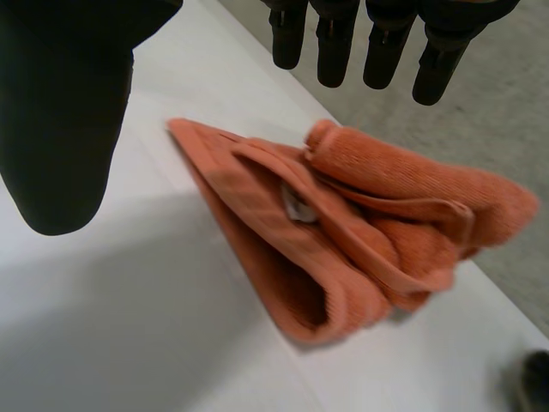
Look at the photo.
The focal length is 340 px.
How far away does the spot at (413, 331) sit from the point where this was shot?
0.273 m.

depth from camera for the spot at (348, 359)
0.204 m.

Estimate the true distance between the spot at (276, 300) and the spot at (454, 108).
0.566 m.

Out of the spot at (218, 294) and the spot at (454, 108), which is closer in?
The spot at (218, 294).

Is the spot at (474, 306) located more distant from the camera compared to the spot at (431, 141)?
No.

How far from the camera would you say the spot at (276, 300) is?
0.198 m.

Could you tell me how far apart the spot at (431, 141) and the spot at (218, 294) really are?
0.581 m.

